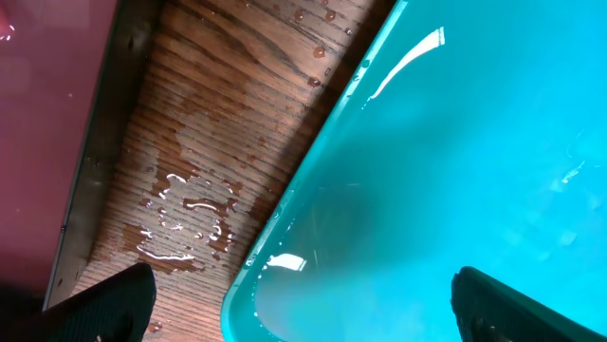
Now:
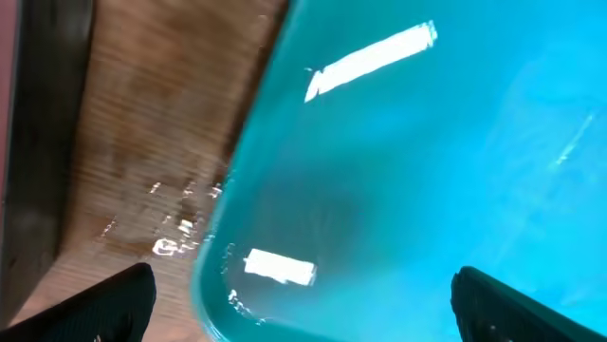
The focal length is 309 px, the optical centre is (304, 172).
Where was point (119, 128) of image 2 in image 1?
[167, 146]
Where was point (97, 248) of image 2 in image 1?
[127, 260]
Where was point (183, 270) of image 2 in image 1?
[212, 287]
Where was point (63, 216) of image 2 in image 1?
[99, 226]
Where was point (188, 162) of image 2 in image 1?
[232, 185]
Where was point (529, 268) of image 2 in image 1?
hidden
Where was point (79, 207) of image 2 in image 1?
[116, 219]
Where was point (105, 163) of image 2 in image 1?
[149, 179]
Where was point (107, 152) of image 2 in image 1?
[152, 168]
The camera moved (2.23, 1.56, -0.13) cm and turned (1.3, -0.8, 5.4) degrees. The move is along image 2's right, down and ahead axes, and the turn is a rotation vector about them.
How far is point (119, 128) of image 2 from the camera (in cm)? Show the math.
Match in image 1: (167, 146)
Lens distortion: small
With the camera's turn undone = (167, 146) rotated by (-1.3, 0.8, -5.4) degrees = (171, 166)
Disparity in x = 171 - 119 = 52 px
Pixels from centre = 171 - 304 = -133 px
Depth = (focal length × move right - pixels from centre × move ahead) / disparity = (309 × 2.23 - (-133) × (-0.13)) / 52 = (689.07 - 17.29) / 52 = 671.78 / 52 = 12.9 cm
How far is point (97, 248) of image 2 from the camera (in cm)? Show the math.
Match in image 1: (127, 260)
Lens distortion: small
With the camera's turn undone = (127, 260) rotated by (-1.3, 0.8, -5.4) degrees = (141, 283)
Disparity in x = 141 - 97 = 44 px
Pixels from centre = 141 - 304 = -163 px
Depth = (focal length × move right - pixels from centre × move ahead) / disparity = (309 × 2.23 - (-163) × (-0.13)) / 44 = (689.07 - 21.19) / 44 = 667.88 / 44 = 15.2 cm
